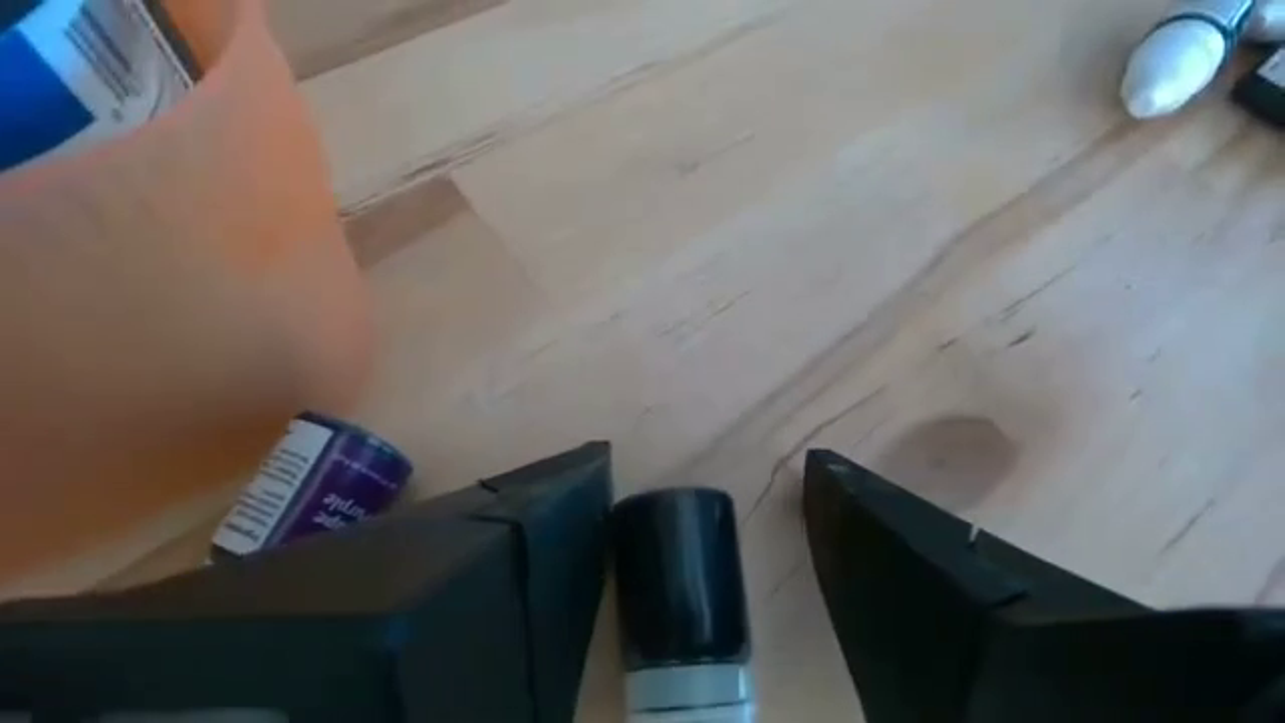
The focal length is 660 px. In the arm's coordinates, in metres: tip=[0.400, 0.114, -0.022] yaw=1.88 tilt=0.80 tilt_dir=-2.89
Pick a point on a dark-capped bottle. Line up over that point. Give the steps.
Dark-capped bottle: at (675, 601)
Going straight down, the gripper lands at: (718, 471)
Gap right in the image ≈ -0.009 m
Gap up in the image ≈ -0.022 m
Image right, in the arm's axes = (cos(yaw), sin(yaw)) = (cos(1.88), sin(1.88)) = (-0.304, 0.953)
Image up, in the arm's axes = (-sin(yaw), cos(yaw)) = (-0.953, -0.304)
Move = gap right × image right + gap up × image up = -0.009 × (-0.304, 0.953) + (-0.022) × (-0.953, -0.304) = (0.024, -0.002) m
Target = tip + move = (0.400, 0.114) + (0.024, -0.002) = (0.424, 0.112) m
Length of the move = √(0.024² + (-0.002)²) = 0.024 m
Lined up to begin with (within 0.02 m)? 0.024 ≥ 0.02, so no
